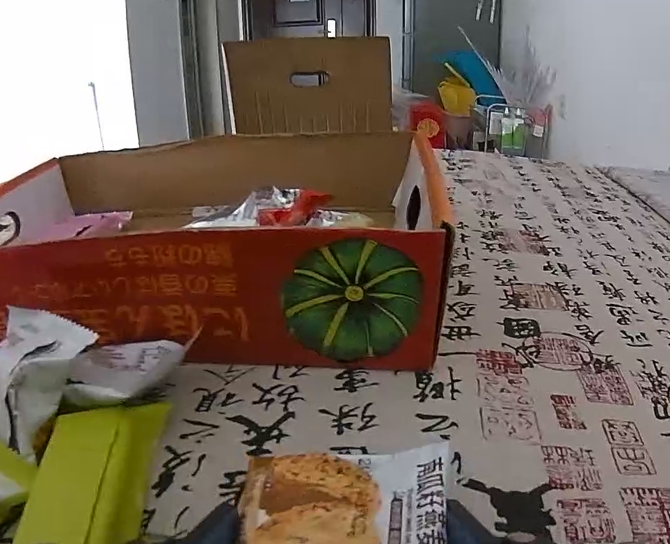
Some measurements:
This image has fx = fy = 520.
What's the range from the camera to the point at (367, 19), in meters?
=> 4.338
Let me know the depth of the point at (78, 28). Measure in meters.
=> 2.423
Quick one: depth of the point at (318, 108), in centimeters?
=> 120.0
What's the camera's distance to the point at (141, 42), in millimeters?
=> 2647
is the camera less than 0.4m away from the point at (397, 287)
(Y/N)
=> Y
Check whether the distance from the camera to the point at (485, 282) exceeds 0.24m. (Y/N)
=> Y
